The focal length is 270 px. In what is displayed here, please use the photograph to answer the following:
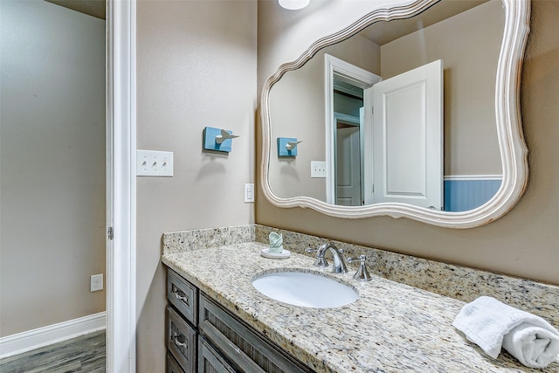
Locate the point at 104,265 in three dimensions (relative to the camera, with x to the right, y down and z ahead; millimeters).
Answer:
(-1381, 627, 2129)

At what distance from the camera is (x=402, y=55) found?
98 centimetres

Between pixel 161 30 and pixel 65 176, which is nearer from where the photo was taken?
pixel 161 30

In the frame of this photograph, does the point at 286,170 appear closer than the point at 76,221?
Yes

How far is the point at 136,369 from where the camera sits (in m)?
1.21

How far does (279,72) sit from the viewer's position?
145cm

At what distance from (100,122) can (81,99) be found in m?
0.20

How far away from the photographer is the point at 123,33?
1192mm

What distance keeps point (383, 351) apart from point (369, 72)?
961 millimetres

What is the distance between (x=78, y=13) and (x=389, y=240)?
8.63 feet

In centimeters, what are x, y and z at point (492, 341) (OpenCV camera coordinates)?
(41, 30, 52)

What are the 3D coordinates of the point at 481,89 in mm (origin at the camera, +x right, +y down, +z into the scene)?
(577, -277, 771)

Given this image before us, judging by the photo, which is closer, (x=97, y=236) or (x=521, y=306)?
(x=521, y=306)

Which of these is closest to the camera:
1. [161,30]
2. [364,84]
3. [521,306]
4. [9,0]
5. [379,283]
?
[521,306]

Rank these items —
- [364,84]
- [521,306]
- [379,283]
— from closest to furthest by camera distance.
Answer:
[521,306]
[379,283]
[364,84]

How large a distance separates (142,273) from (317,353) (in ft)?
3.27

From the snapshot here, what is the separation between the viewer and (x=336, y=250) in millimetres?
1039

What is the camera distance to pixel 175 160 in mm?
1321

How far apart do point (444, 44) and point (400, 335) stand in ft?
2.83

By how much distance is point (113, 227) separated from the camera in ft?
3.86

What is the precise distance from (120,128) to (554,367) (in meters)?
1.52

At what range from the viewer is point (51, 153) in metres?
1.92

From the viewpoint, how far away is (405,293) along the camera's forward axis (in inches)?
32.5
